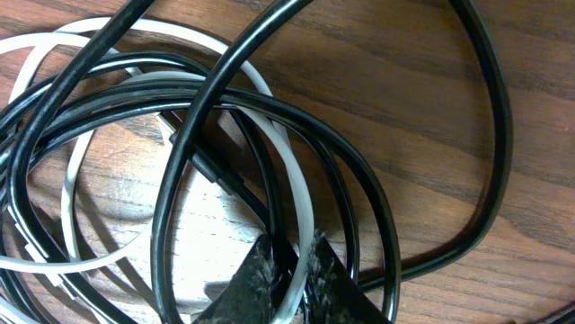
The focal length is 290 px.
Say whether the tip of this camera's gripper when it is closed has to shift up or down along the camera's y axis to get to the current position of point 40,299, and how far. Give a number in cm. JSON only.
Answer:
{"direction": "down", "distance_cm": 1.8}

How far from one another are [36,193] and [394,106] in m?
0.124

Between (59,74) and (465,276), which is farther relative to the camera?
(465,276)

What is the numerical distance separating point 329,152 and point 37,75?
94 mm

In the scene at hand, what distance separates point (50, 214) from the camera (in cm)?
10.2

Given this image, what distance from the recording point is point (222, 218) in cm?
10.1

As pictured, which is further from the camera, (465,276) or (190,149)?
(465,276)

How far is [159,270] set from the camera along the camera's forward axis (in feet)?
0.308

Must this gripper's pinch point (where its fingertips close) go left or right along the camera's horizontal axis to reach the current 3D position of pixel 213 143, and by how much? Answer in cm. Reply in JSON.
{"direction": "left", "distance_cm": 2.3}

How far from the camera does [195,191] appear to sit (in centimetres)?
9.9

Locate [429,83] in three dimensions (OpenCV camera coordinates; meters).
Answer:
(0.044, -0.024, 0.089)

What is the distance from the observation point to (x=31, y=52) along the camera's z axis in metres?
0.087

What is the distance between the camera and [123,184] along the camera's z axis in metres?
0.098

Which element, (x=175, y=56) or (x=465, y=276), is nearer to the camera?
(x=175, y=56)

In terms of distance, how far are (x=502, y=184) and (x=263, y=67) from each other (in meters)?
0.085

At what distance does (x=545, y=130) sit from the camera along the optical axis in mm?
92

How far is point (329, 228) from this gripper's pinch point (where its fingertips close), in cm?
2.1

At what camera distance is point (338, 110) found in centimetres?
9.1

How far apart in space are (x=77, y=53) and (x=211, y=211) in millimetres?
61

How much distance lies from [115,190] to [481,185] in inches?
4.87

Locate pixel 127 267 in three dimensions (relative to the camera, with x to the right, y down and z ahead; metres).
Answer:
(-0.058, 0.039, 0.107)

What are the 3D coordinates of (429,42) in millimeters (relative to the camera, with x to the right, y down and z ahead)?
(43, -35, 86)

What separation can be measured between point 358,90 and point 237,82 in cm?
3.7

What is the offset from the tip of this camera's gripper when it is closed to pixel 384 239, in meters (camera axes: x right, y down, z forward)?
(0.033, -0.009, 0.002)

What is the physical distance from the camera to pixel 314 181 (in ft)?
0.320
